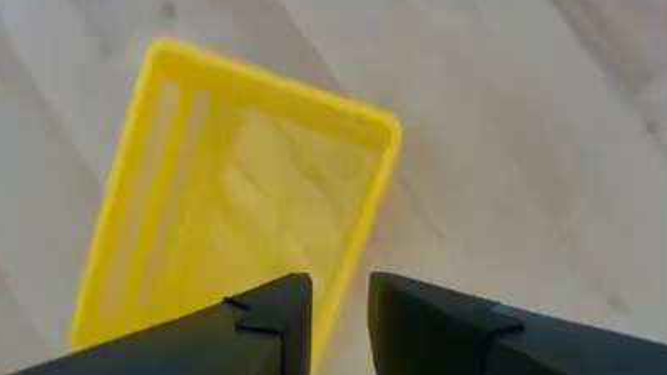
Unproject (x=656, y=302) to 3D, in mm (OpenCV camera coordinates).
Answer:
(135, 48, 236)

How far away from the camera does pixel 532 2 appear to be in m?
0.247

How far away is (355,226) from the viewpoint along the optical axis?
266mm

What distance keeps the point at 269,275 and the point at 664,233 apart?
0.178 meters

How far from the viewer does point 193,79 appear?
0.918 ft

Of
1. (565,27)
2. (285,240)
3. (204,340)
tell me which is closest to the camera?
(204,340)

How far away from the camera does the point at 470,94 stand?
0.832ft

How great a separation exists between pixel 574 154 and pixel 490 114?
3.9 cm

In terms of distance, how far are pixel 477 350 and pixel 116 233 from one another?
259mm

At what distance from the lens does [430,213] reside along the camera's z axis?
25.8 centimetres

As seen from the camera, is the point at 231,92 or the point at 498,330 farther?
the point at 231,92

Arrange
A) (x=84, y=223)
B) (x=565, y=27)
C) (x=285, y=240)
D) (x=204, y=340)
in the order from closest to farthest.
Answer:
(x=204, y=340), (x=565, y=27), (x=285, y=240), (x=84, y=223)

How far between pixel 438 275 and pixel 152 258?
15.3 cm

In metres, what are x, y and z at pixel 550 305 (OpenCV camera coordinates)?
(0.096, 0.053, 0.246)

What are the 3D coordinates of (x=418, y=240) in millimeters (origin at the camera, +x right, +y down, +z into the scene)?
(40, 25, 260)

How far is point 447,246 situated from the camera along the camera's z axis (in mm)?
257

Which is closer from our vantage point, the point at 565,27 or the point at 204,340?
the point at 204,340

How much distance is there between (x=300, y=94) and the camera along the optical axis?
0.264m

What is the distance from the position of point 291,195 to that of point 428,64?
0.091 meters

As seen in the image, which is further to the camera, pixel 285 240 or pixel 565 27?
pixel 285 240

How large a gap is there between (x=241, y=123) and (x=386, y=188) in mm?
82

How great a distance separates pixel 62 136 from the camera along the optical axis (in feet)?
1.020

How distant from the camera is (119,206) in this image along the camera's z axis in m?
0.284
